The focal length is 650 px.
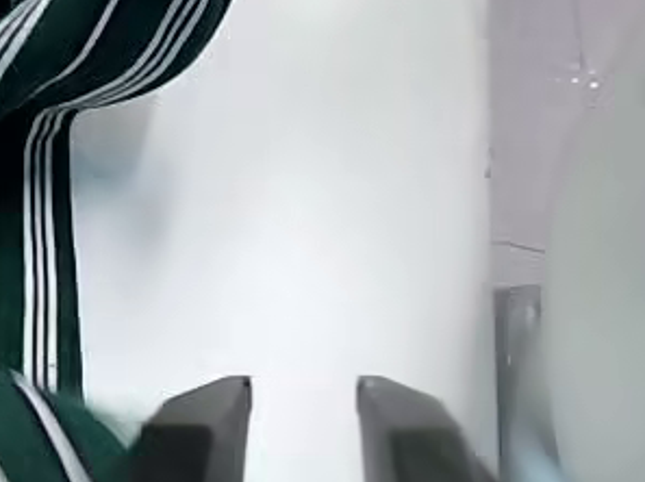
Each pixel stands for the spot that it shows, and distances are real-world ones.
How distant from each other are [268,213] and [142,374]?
0.075 m

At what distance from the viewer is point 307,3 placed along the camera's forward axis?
0.298 meters

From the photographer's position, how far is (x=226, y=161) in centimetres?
24.2

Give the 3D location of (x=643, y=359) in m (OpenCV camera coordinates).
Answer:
(0.074, 0.028, 0.156)

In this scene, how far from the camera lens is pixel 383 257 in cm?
24.0

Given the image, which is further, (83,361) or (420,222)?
(420,222)

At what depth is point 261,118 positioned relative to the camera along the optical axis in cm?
25.8

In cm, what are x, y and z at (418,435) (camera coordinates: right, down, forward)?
(1.1, 2.2, 7.3)

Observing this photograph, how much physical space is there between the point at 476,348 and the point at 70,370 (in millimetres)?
135

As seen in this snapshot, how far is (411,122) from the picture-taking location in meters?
0.279

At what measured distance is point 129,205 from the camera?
0.220 metres

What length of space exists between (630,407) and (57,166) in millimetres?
186

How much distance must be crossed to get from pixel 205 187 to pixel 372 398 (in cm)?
16.1

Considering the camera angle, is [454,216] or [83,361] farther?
[454,216]

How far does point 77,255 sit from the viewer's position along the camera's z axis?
206mm

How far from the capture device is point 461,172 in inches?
10.72

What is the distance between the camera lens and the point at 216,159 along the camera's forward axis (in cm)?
24.1

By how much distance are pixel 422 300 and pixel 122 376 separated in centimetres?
10.7

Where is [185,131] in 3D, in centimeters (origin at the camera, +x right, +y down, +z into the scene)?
(-5.0, -3.9, 24.4)

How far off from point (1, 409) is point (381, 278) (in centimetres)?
13.0
